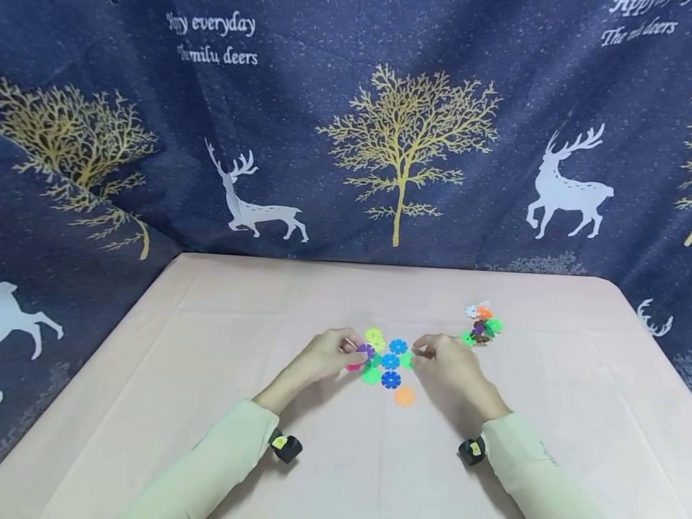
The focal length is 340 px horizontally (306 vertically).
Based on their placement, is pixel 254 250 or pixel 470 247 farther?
pixel 254 250

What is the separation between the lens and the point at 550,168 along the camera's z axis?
590 millimetres

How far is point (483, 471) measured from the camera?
441 mm

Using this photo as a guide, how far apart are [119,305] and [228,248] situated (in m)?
0.239

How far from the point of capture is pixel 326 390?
1.801 ft

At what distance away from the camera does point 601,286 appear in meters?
0.707

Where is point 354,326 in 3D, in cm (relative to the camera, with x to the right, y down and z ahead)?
(1.6, 14.1, 65.2)

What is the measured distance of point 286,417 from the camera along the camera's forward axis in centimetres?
51.8

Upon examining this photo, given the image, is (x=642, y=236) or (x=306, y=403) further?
(x=642, y=236)

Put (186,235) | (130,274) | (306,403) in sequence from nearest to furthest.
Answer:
(306,403) → (130,274) → (186,235)

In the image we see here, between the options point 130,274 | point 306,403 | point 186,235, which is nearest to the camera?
point 306,403

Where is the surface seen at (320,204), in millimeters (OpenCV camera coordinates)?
(-47, -117, 664)

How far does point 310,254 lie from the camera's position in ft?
2.573

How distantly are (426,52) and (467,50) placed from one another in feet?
0.218

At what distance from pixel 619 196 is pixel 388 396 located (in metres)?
0.586

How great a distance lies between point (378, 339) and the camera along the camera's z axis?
2.029ft

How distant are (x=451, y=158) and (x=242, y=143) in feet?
1.149

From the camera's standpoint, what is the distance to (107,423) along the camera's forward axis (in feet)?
1.693

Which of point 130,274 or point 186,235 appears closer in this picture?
point 130,274

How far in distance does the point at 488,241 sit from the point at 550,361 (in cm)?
28.8

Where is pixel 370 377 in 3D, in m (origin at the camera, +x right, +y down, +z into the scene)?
(0.042, 0.217, 0.563)

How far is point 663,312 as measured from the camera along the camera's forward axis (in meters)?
0.664

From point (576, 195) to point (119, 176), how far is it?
813 mm
